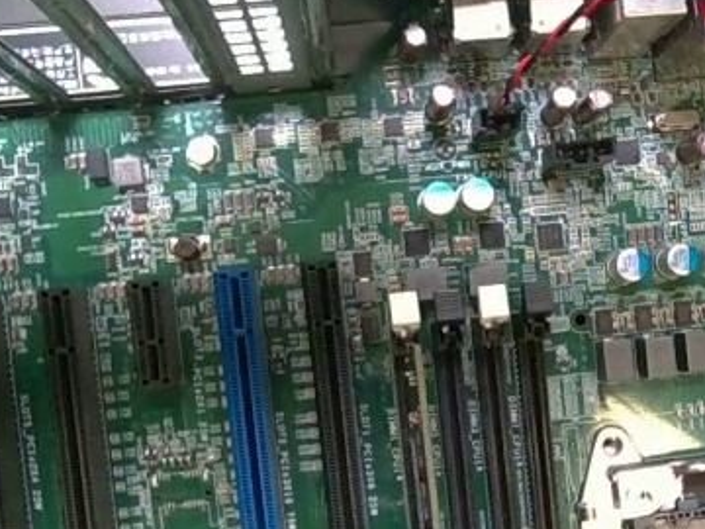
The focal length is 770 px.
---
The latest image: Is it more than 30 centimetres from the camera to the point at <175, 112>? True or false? false
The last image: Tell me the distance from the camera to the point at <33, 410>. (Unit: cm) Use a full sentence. The z-distance from the camera to the point at <33, 410> is 19.0 centimetres.
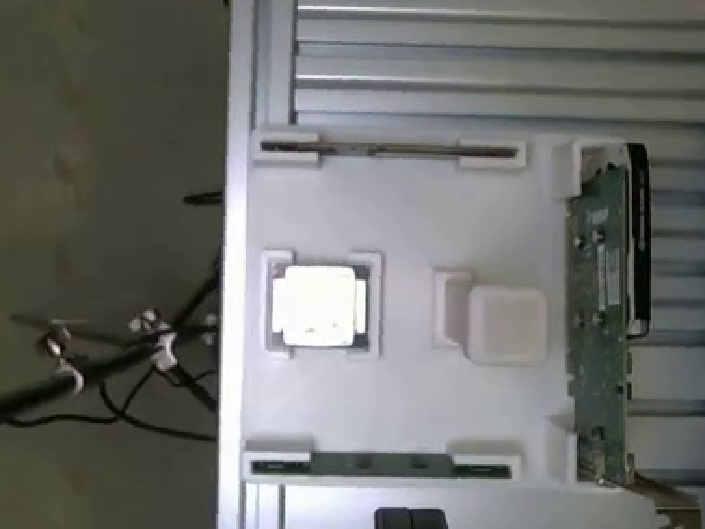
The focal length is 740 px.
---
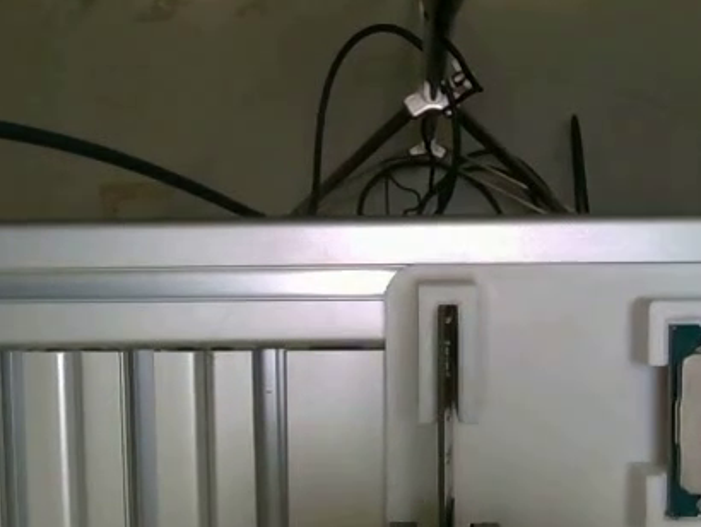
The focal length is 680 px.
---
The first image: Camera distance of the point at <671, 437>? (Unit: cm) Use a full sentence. The range from the camera to the point at <671, 437> is 18.8 centimetres.
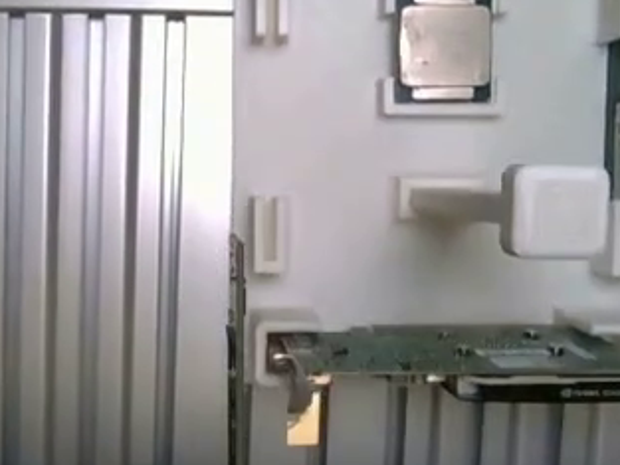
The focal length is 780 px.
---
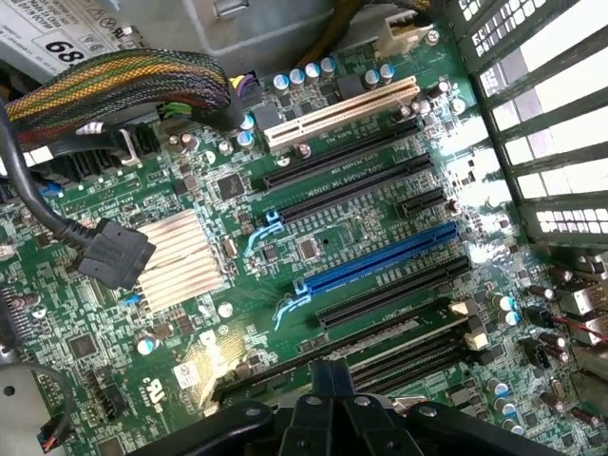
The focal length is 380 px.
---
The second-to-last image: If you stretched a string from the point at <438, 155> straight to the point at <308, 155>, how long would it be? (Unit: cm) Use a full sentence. The 3D distance between the point at <438, 155> and the point at <308, 155> comes to 6.4 centimetres.
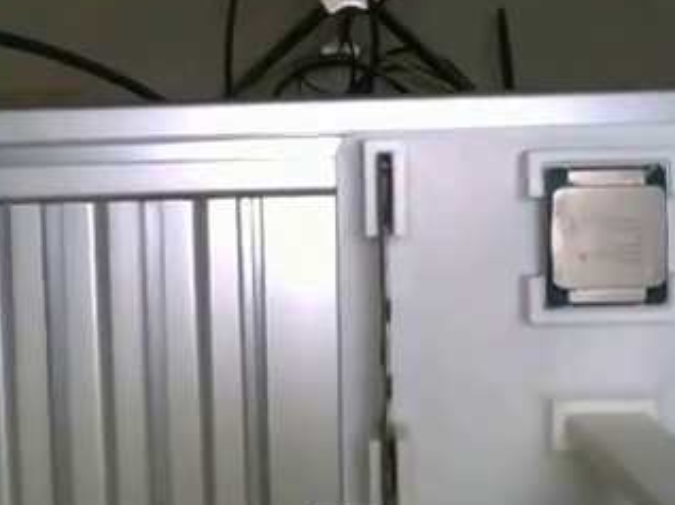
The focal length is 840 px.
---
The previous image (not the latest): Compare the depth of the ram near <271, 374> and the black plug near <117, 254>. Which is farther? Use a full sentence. Comparing the ram near <271, 374> with the black plug near <117, 254>, the object at greater depth is the ram.
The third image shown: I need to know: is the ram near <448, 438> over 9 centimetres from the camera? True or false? true
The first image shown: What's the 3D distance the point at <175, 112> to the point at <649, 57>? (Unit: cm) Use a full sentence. The direct distance between the point at <175, 112> and the point at <649, 57> works out to 11.9 centimetres.
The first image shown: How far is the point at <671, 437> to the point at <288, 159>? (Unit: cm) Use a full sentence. The point at <288, 159> lies at a distance from the point at <671, 437> of about 11.9 centimetres.
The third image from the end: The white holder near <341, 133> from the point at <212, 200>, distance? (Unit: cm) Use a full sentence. The real-world distance between the white holder near <341, 133> and the point at <212, 200> is approximately 7.2 centimetres.
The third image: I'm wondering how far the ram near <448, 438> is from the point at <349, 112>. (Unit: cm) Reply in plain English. Straight-line distance, the point at <349, 112> to the ram near <448, 438>: 90.4 centimetres.
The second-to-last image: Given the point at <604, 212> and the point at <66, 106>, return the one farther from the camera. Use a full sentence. Of the point at <604, 212> and the point at <66, 106>, the more remote from the camera is the point at <604, 212>.
